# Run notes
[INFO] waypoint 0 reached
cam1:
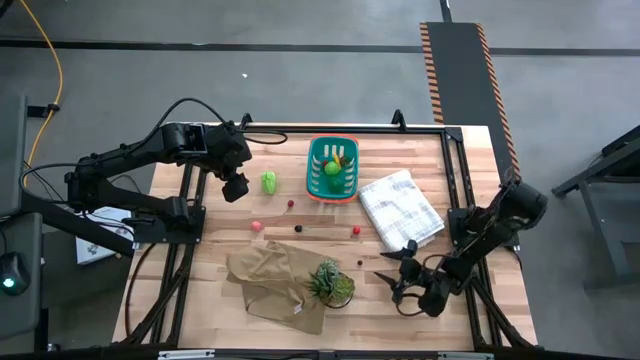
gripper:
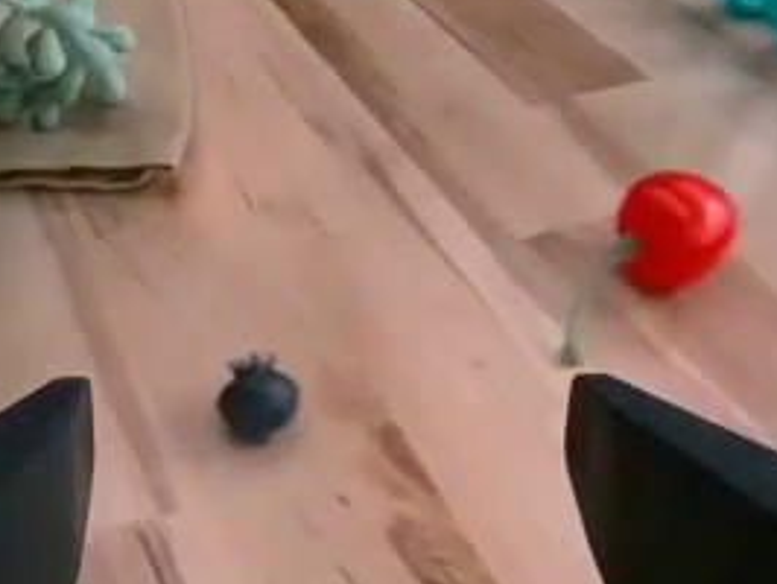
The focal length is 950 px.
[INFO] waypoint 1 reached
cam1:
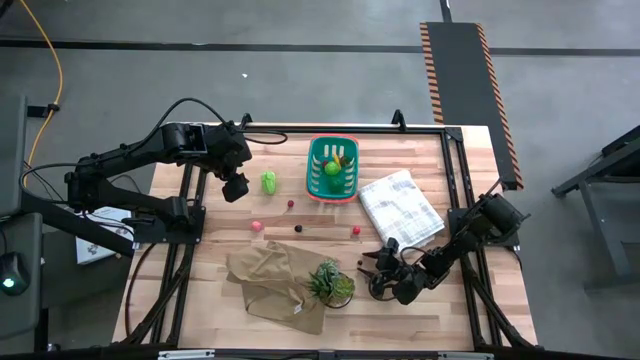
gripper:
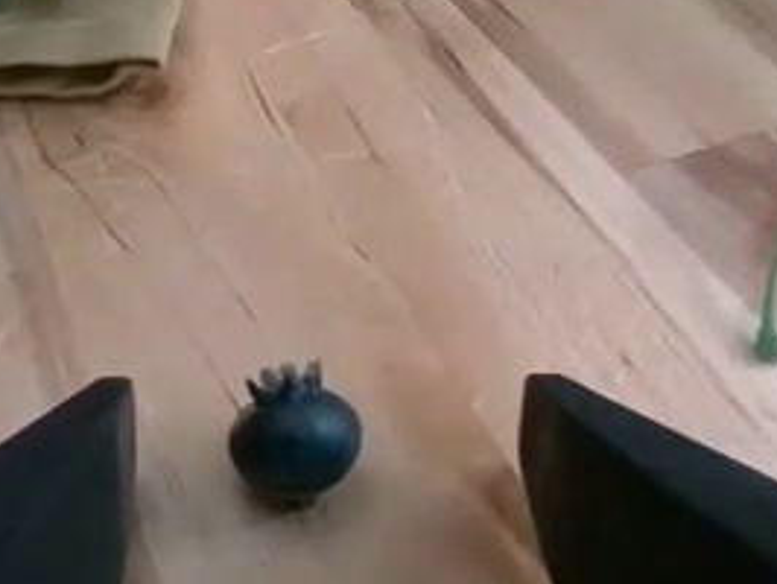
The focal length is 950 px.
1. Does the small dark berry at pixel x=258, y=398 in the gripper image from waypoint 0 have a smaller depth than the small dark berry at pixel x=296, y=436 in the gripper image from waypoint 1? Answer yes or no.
No
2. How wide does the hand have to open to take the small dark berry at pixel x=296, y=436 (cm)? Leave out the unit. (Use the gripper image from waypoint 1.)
1.4
